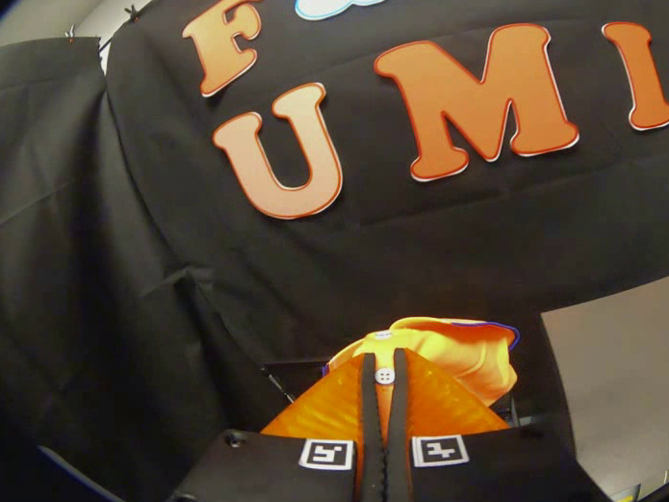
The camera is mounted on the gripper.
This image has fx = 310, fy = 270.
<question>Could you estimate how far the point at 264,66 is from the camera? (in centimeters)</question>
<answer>57.6</answer>
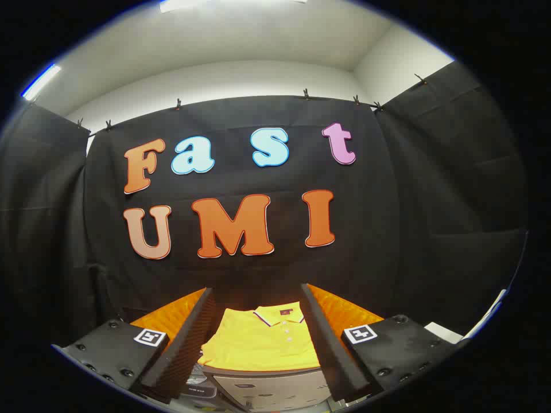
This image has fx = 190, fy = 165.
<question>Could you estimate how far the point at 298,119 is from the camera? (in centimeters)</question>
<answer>96.5</answer>
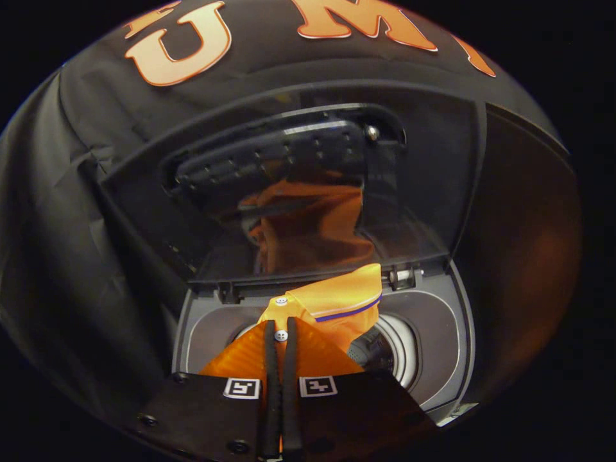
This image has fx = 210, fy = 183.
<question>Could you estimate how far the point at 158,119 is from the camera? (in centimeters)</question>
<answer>37.9</answer>
